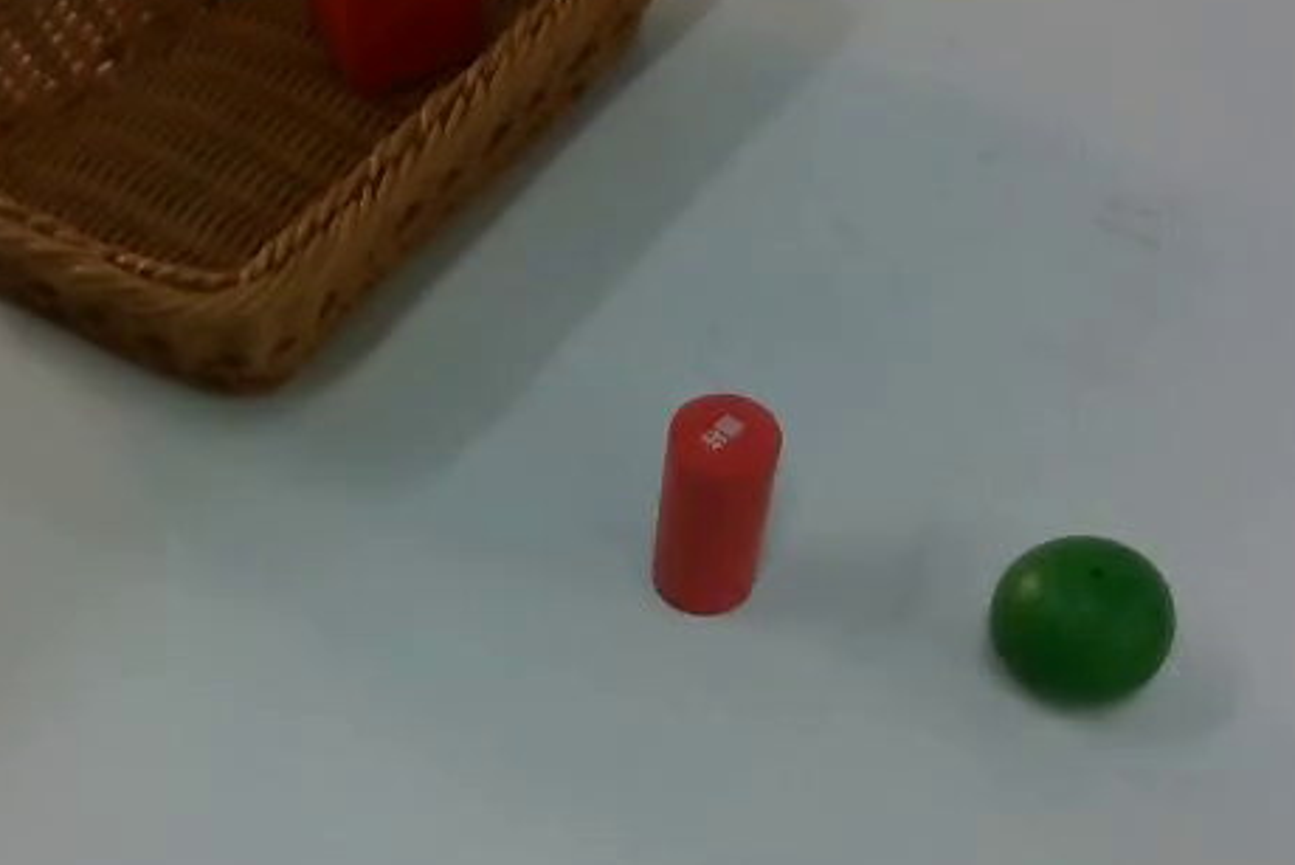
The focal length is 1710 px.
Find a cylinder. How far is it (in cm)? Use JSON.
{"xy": [710, 505], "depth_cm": 43.6}
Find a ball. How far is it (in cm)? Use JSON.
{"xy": [1082, 621], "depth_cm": 42.3}
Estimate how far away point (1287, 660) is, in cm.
45.6
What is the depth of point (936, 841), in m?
0.429
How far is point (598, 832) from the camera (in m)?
0.435
